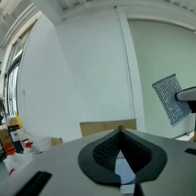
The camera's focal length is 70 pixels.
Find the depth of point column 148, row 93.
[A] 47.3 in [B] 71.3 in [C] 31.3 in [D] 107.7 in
[C] 31.3 in
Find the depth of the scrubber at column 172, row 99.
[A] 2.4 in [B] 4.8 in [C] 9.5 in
[B] 4.8 in
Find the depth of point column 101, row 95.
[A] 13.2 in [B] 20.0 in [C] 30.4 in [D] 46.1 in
[C] 30.4 in
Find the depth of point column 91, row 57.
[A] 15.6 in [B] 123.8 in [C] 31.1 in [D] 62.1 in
[C] 31.1 in
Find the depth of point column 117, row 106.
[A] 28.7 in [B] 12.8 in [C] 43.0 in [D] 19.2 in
[A] 28.7 in
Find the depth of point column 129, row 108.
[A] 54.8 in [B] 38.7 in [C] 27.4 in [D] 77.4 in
[C] 27.4 in
